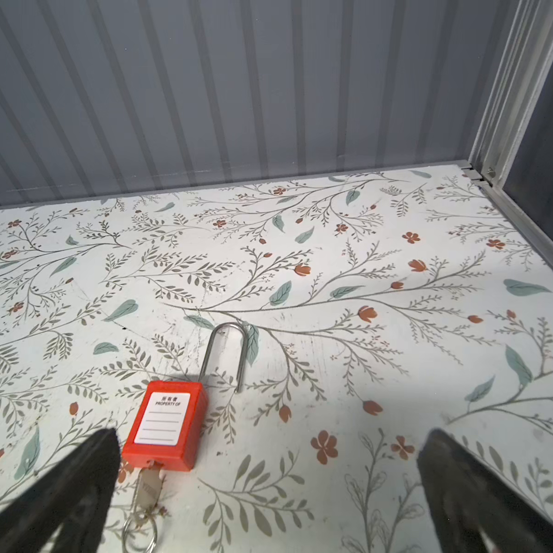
(1) How far must I translate sideways so my jaws align with the red padlock? Reply in plain English.
Solution: Just about 2.4 inches left.
(2) how much further does the gripper need to advance to be level with the red padlock
Reply in plain English.
Solution: 2.5 inches or so.
